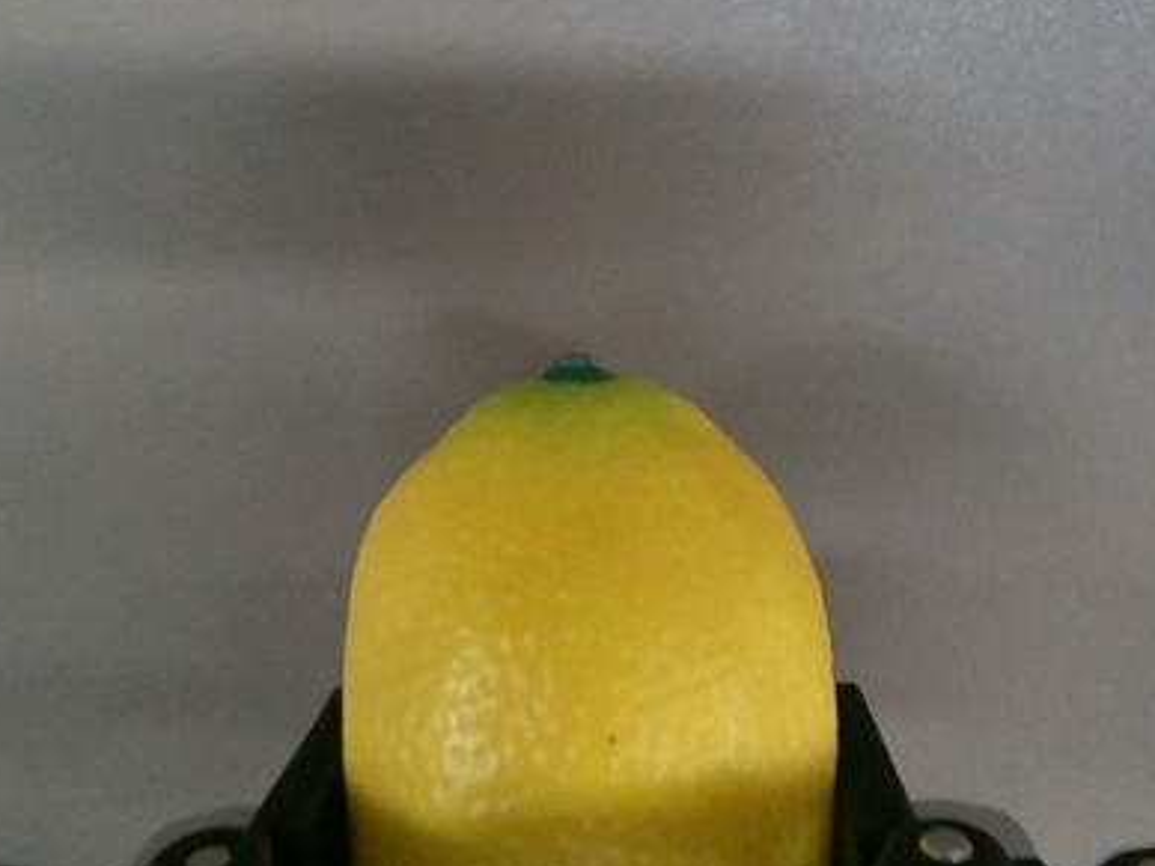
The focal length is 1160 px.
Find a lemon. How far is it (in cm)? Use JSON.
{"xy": [590, 730], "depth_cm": 11.4}
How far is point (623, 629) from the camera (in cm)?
11.9
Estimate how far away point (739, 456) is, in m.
0.143
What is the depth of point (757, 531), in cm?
13.3
